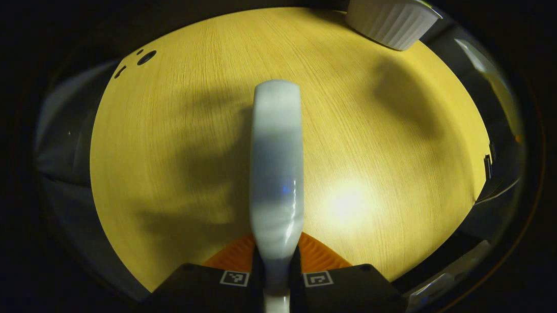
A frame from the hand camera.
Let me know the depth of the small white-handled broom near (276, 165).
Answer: 3.7 inches
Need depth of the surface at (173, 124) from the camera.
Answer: 6.5 inches
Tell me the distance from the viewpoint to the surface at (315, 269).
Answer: 2.6 inches
